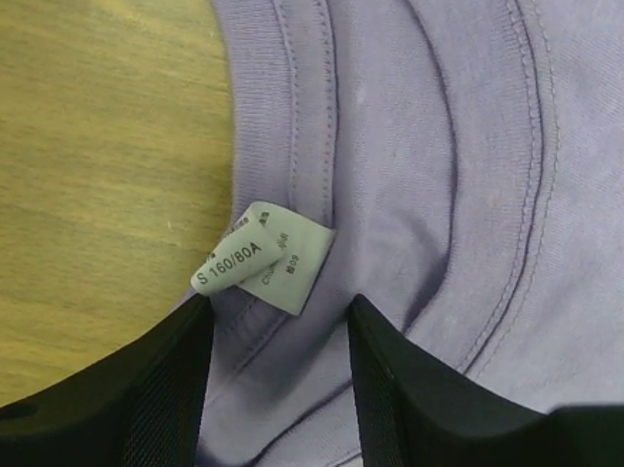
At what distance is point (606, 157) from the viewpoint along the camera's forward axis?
14.0cm

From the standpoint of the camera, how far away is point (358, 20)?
0.128 m

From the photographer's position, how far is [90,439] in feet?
0.200

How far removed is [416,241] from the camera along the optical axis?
5.76 inches

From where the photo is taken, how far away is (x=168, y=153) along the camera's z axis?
0.140 metres

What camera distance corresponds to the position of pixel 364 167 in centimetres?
13.9

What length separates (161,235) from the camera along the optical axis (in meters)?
0.147

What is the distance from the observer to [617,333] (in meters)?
0.155

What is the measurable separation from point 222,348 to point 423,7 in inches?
3.97

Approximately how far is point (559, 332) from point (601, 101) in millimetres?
62

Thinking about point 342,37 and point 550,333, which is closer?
point 342,37

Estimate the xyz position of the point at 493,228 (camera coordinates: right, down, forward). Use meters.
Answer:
(0.047, -0.001, 0.144)

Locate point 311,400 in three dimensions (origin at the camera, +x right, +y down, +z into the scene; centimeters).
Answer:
(0.0, 4.8, 16.0)

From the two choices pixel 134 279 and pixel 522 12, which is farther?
pixel 134 279

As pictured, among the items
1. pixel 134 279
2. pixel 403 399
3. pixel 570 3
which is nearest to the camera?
pixel 403 399

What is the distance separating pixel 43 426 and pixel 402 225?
101mm

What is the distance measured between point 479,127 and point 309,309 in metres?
0.064

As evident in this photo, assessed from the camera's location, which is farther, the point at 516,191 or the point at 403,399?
the point at 516,191

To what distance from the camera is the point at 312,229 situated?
0.466 ft

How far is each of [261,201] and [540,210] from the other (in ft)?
0.233

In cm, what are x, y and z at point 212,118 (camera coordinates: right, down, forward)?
(-2.5, -2.8, 13.7)

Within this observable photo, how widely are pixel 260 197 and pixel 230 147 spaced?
0.048 feet

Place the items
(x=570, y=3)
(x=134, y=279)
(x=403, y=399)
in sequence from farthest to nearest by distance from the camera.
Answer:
(x=134, y=279), (x=570, y=3), (x=403, y=399)
